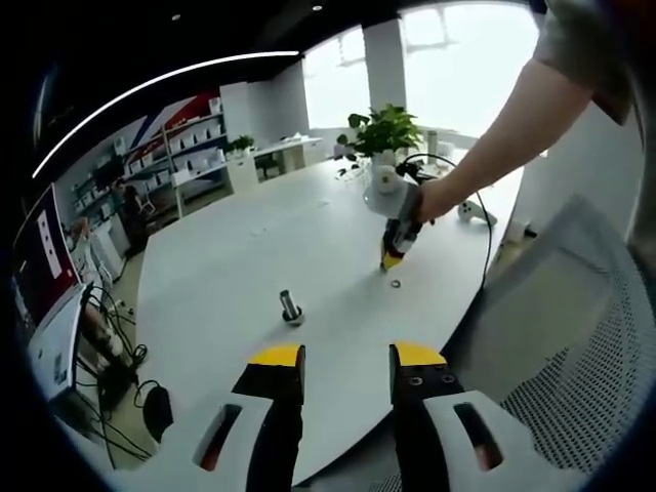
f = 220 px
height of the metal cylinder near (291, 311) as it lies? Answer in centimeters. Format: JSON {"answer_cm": 6.5}
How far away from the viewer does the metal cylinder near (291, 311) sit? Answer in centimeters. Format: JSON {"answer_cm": 33.1}
